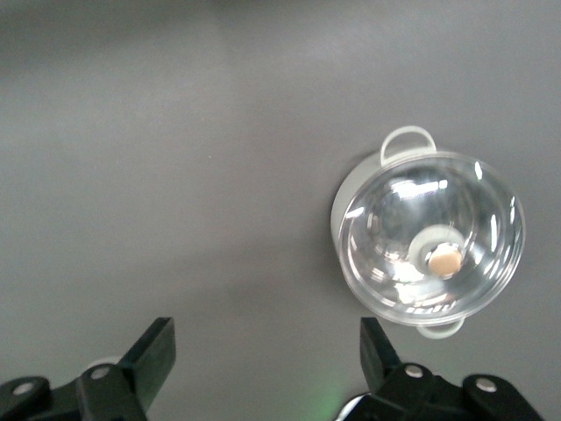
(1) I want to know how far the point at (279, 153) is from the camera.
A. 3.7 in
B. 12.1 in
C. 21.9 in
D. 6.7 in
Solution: C
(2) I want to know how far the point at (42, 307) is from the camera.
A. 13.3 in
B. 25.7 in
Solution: B
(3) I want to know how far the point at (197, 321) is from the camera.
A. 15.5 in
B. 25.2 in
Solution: B
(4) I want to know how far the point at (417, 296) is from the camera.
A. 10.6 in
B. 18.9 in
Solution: B
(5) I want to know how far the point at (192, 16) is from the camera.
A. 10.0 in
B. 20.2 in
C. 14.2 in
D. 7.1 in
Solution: B
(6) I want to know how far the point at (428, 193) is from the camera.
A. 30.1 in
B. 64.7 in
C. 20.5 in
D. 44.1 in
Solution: C
